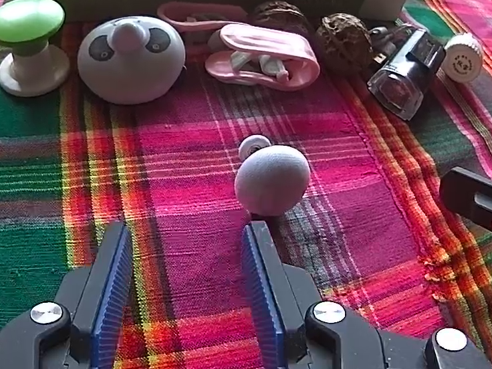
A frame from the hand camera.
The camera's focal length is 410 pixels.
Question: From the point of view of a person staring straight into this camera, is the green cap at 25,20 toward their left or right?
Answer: right

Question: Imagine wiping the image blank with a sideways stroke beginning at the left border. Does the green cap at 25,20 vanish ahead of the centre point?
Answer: yes

